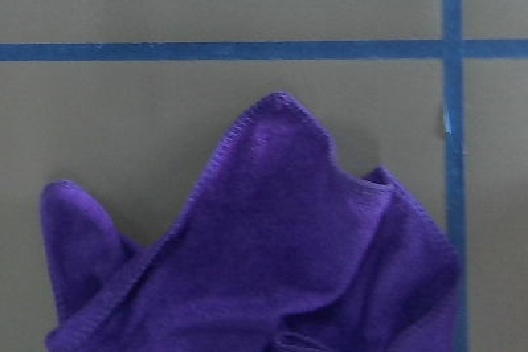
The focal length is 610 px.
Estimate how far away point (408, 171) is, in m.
0.324
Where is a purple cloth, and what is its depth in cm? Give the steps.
Position in the image: (294, 282)
Edges: (45, 252), (455, 252)
Apparent size = 455 - 45 = 410 px
True size: about 21.8 cm
Depth = focal length * true size / apparent size = 610 * 21.8 / 410 = 32.4 cm
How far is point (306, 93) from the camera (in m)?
0.332
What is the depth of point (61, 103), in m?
0.350
